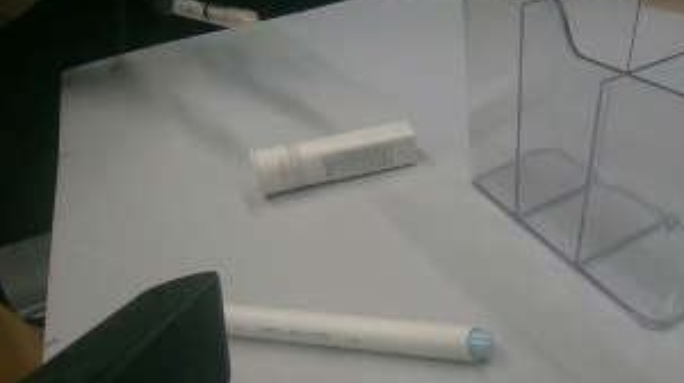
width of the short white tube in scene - 2.4 centimetres
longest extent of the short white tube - 8.7 centimetres
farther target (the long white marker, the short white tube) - The short white tube
